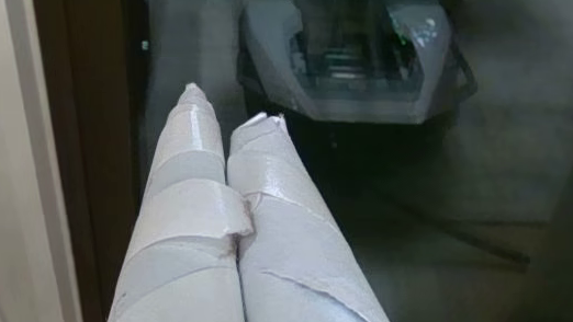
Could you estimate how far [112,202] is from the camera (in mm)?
978

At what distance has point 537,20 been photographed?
88.5cm

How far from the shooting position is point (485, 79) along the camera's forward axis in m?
0.931

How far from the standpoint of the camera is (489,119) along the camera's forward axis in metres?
0.971

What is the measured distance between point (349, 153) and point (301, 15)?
0.734 ft

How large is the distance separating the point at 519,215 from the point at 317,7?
1.492 feet

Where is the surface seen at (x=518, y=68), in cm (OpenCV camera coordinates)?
(27.5, -11.1, 92.5)

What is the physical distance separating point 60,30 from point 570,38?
59.4 cm

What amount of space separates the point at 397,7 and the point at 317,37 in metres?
0.096

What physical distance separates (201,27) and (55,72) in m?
0.185

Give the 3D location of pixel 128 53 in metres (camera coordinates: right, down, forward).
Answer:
(-0.189, -0.130, 0.842)

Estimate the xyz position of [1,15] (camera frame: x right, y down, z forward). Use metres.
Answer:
(-0.289, -0.149, 0.694)

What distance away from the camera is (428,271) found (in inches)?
45.35

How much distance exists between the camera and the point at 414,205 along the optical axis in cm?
106.2

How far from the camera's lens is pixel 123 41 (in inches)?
32.47

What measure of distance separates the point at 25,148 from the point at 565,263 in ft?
2.688

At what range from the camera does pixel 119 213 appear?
3.242ft

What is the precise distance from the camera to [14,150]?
801 mm
